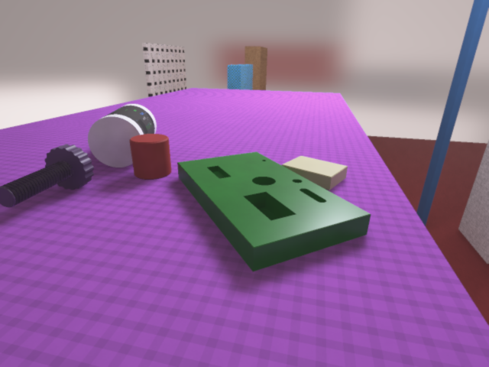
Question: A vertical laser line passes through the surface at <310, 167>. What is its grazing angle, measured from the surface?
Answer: 88 degrees

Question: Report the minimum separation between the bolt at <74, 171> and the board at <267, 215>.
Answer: 9 centimeters

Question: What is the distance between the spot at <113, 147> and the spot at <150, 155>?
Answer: 7 centimeters

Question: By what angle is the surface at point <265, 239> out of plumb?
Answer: 89 degrees

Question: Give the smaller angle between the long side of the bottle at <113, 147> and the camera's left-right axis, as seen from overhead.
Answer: 84 degrees

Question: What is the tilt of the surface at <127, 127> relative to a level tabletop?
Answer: 89 degrees

